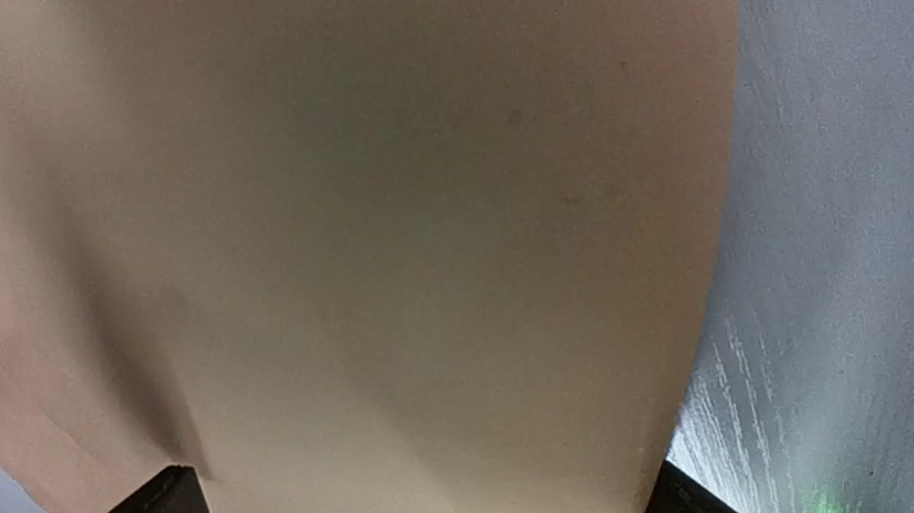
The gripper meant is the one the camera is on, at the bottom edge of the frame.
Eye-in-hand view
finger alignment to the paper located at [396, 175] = 0.2 inches left, 2.5 inches up.
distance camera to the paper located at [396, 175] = 2.6 inches.
